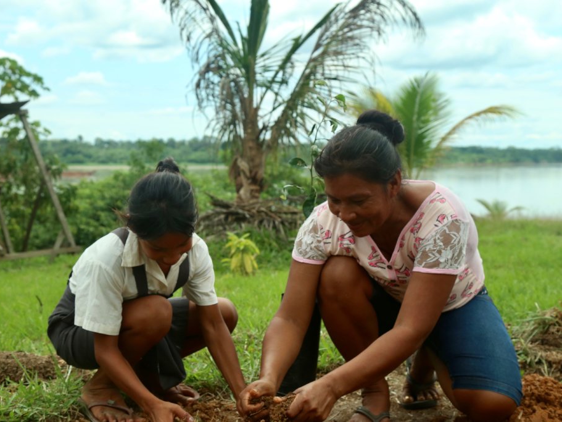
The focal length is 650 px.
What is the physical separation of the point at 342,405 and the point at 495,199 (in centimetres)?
1337

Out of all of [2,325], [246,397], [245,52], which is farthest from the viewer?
[245,52]

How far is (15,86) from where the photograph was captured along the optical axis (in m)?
11.4

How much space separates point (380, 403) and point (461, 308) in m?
0.50

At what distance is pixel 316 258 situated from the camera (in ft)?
8.45

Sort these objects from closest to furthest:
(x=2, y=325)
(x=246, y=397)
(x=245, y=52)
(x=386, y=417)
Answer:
(x=246, y=397), (x=386, y=417), (x=2, y=325), (x=245, y=52)

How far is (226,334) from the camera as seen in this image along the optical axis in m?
2.80

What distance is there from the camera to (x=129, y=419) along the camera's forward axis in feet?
8.58

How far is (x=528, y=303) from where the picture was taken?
13.8ft

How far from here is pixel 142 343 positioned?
264 cm

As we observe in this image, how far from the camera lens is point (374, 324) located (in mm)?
2619

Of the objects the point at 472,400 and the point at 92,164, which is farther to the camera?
the point at 92,164

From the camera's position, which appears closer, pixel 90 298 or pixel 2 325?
pixel 90 298

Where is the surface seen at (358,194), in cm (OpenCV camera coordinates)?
(27, -6, 225)

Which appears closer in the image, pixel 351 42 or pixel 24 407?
pixel 24 407

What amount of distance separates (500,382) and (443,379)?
265mm

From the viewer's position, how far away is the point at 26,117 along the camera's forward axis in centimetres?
886

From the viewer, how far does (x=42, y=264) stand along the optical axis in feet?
29.4

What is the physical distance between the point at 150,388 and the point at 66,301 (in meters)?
0.54

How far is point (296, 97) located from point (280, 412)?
22.5 feet

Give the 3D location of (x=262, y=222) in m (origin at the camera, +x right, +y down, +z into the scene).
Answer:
(-0.23, 0.15, 8.12)

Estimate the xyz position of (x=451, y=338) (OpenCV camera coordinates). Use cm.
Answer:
(66, 50, 254)

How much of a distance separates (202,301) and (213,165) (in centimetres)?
782
